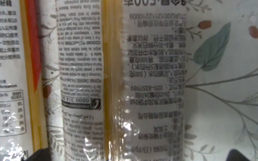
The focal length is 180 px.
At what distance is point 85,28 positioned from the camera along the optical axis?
106 mm

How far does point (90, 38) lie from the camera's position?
0.11 meters

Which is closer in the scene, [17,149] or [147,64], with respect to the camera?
[147,64]

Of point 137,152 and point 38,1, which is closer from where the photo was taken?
point 137,152

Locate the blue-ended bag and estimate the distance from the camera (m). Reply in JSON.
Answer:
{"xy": [127, 40], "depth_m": 0.101}

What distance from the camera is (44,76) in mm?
146

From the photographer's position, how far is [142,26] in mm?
99

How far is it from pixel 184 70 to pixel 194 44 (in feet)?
0.08

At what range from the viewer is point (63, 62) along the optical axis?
115mm

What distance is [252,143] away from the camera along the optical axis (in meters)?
0.12

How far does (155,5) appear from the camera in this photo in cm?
9.6

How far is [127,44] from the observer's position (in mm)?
102

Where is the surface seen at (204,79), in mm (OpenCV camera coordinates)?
(52, -1, 121)

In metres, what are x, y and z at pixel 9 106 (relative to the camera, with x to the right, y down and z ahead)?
(-0.081, 0.016, 0.129)

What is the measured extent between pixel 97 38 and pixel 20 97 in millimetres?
70

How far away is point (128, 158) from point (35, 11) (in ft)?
0.38

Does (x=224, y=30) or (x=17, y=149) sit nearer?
(x=224, y=30)
